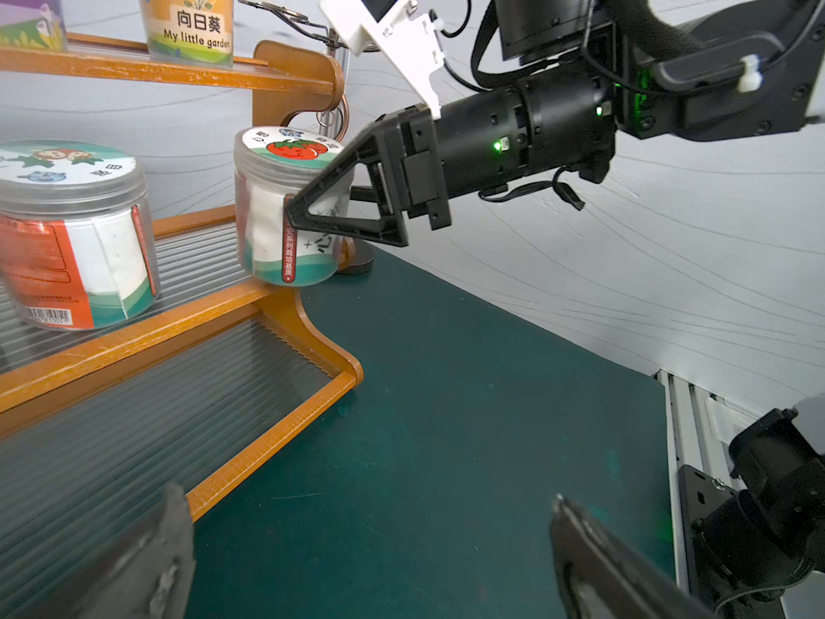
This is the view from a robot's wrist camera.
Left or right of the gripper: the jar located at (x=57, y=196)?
left

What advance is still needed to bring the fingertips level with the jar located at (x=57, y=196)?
about 0.128m

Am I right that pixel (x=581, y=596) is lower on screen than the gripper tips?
yes

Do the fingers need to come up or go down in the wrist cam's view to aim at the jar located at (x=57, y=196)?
up

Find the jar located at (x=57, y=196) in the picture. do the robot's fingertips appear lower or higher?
lower

